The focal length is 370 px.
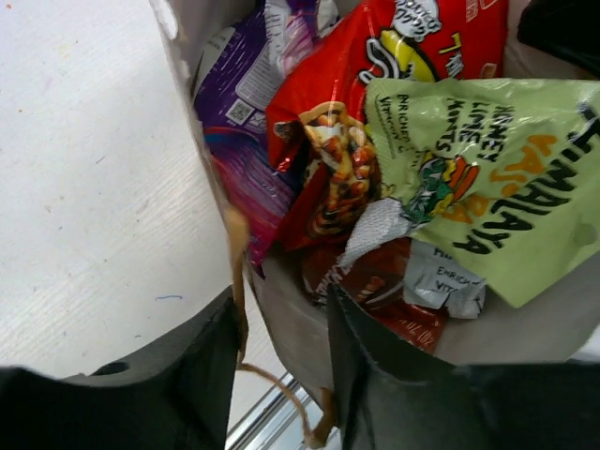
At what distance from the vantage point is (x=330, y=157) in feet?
0.420

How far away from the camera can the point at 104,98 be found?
34.3cm

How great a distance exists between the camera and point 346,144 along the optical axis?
130 millimetres

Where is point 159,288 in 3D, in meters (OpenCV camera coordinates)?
(-0.138, 0.057, 0.344)

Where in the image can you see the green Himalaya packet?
[507,188]

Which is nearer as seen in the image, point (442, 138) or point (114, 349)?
point (442, 138)

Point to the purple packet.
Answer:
[234,93]

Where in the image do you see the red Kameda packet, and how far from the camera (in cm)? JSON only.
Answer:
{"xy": [412, 38], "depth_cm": 12.8}

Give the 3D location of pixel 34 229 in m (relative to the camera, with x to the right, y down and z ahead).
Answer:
(-0.243, 0.001, 0.323)

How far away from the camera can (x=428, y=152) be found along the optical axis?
0.129 metres

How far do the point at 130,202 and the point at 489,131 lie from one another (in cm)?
31.9

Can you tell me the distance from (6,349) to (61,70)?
25.4 cm

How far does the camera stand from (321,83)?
126 mm

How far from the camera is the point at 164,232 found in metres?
0.348

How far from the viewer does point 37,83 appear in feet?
1.087

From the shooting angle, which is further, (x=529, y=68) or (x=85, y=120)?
(x=85, y=120)

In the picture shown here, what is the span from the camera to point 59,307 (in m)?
0.323

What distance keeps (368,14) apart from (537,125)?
67mm

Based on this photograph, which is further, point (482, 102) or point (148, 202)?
point (148, 202)

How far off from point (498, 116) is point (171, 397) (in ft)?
0.390
